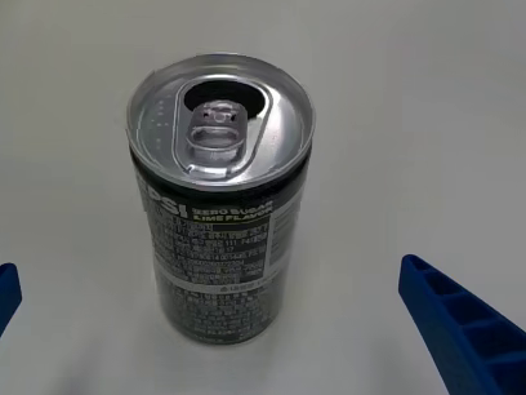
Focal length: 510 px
### How much jaw opening does the silver-gray can @ [222, 168] require?
A: 45 millimeters
B: 21 millimeters
A

